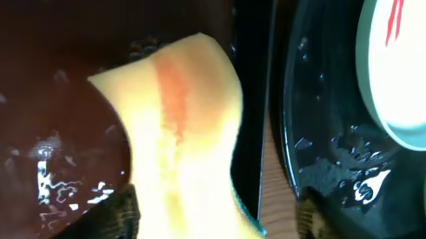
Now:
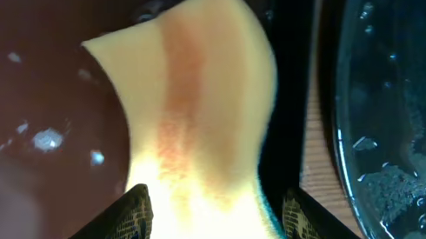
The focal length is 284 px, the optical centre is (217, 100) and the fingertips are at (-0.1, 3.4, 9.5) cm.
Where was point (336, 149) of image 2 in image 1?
[284, 150]
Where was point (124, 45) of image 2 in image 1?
[124, 78]
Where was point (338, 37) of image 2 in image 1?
[284, 66]
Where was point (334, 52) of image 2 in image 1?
[282, 79]
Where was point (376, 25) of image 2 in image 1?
[310, 53]
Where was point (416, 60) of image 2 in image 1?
[337, 79]
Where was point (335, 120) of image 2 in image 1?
[282, 130]
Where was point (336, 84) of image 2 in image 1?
[283, 103]
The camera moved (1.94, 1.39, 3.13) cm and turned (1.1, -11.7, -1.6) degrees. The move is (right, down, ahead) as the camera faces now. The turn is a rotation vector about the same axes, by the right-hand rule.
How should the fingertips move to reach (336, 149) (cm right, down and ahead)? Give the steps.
In image 1: (284, 150)
Lens distortion: small
With the camera's turn undone = (284, 150) rotated by (-1.1, 11.7, 1.6) degrees = (348, 162)
Parallax in y = 162 − 149 = 13 px
Pixels from centre = 162 − 100 = 62 px
Depth = (focal length × move down − pixels from centre × move ahead) / parallax = (284 × 1.39 − 62 × 3.13) / 13 = (394.76 − 194.06) / 13 = 200.7 / 13 = 15.4 cm
Right of the camera = (x − centre x) × depth / focal length = (336 − 217) × 15.4 / 284 = 6.5 cm
Down from the camera = (y − centre y) × depth / focal length = (149 − 100) × 15.4 / 284 = 2.7 cm
Offset = (right, down, depth) − fingertips = (6.5, 2.7, 15.4) − (-0.1, 3.4, 9.5) = (6.6, -0.7, 5.9) cm
Between the fingers? no
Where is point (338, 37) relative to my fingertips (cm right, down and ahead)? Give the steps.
In image 1: (284, 66)
Lens distortion: small
With the camera's turn undone = (284, 66) rotated by (-1.1, 11.7, 1.6) degrees = (350, 72)
Parallax in y = 72 − 37 = 35 px
Pixels from centre = 72 − 100 = -28 px
Depth = (focal length × move down − pixels from centre × move ahead) / parallax = (284 × 1.39 − (-28) × 3.13) / 35 = (394.76 − (-87.64)) / 35 = 482.4 / 35 = 13.8 cm
Right of the camera = (x − centre x) × depth / focal length = (338 − 217) × 13.8 / 284 = 5.9 cm
Down from the camera = (y − centre y) × depth / focal length = (37 − 100) × 13.8 / 284 = -3.1 cm
Offset = (right, down, depth) − fingertips = (5.9, -3.1, 13.8) − (-0.1, 3.4, 9.5) = (6.0, -6.5, 4.3) cm
Between the fingers? no
